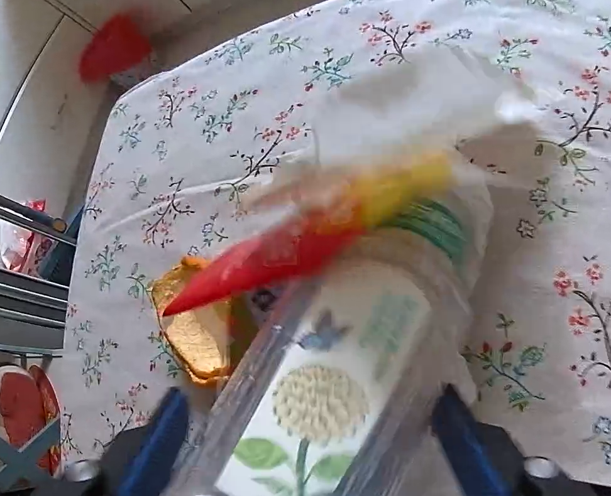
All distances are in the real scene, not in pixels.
the spot at (388, 235) / the spot at (529, 385) distance:
94 millimetres
point-to-point distance the spot at (191, 152)–the spot at (295, 157):
97 millimetres
lens-to-spot at (191, 152) distance:
281 millimetres
excess range of the spot at (295, 157) relative to the spot at (567, 368):
100 millimetres
closer: the spot at (388, 235) or the spot at (529, 385):
the spot at (388, 235)
spatial distance the spot at (237, 20) to the spot at (464, 19):
1128 millimetres
the spot at (237, 20) distance from viewpoint:
1106 millimetres
measured depth of the spot at (464, 19):
210 millimetres
